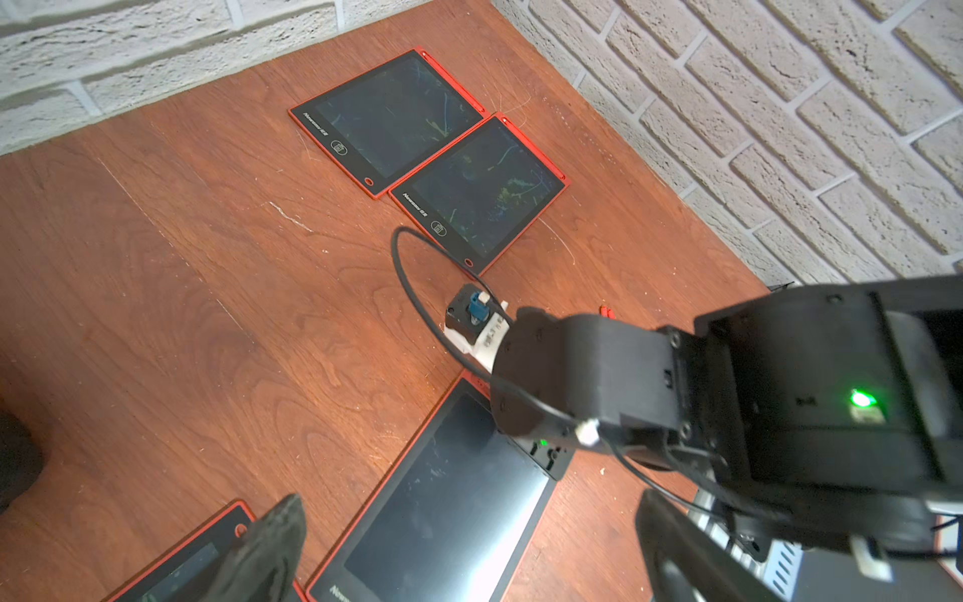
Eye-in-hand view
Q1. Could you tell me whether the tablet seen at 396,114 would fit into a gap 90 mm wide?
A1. no

